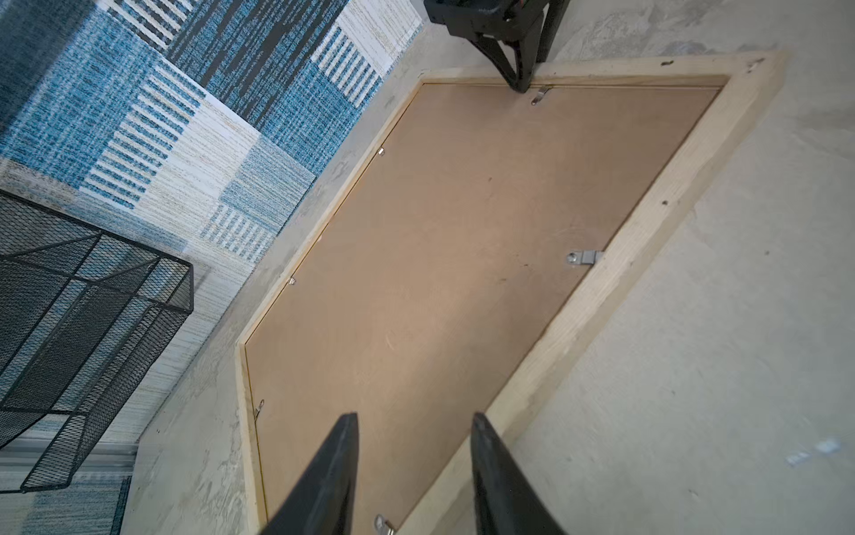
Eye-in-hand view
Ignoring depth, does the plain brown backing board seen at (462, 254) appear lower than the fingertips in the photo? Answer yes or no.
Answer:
no
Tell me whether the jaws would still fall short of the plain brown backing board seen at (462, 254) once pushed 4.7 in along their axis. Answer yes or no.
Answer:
yes
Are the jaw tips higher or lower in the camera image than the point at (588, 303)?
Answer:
lower
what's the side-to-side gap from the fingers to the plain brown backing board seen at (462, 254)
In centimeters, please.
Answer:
right by 4 cm
